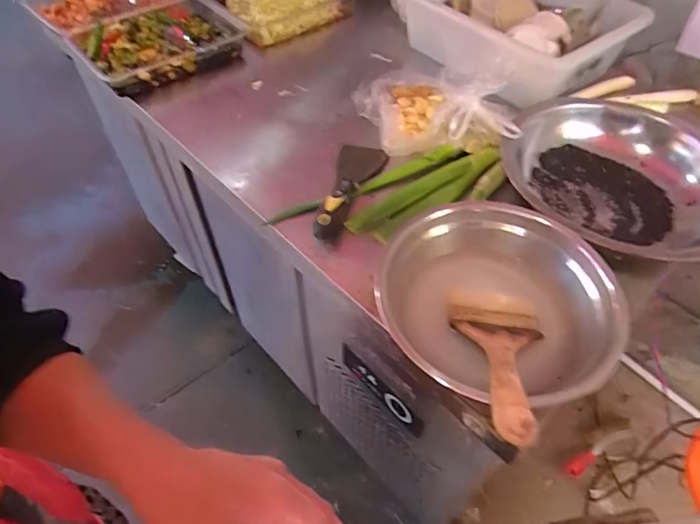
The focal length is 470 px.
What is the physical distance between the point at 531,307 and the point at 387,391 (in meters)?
0.25

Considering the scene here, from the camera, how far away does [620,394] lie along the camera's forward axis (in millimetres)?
1297

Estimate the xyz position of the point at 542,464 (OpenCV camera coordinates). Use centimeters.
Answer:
(47.5, 50.1, 117.7)

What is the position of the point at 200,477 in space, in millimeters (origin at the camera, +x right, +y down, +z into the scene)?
(-88, 127, 284)

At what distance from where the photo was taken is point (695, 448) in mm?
789

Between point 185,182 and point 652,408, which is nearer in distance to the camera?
point 185,182

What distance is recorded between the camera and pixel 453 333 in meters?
0.49

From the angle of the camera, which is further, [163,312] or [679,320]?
[163,312]

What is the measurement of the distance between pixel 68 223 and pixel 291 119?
1.48m

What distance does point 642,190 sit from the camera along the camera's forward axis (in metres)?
0.63

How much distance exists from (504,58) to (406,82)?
0.520 feet

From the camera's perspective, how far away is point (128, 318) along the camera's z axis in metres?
1.46

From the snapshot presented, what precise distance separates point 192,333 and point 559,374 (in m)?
1.18

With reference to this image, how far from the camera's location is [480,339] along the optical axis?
45.6 centimetres

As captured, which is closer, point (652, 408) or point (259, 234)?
point (259, 234)

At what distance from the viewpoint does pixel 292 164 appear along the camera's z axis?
670mm

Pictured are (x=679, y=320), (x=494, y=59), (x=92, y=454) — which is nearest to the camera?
(x=92, y=454)

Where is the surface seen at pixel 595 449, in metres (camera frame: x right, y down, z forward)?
(0.624, 0.476, 1.208)

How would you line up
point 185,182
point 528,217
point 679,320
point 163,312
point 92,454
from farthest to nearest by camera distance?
point 163,312 → point 679,320 → point 185,182 → point 528,217 → point 92,454

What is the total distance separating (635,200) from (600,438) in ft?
2.85

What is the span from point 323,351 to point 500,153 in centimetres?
42.0

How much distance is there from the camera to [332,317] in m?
0.64

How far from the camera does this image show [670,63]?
88.5 centimetres
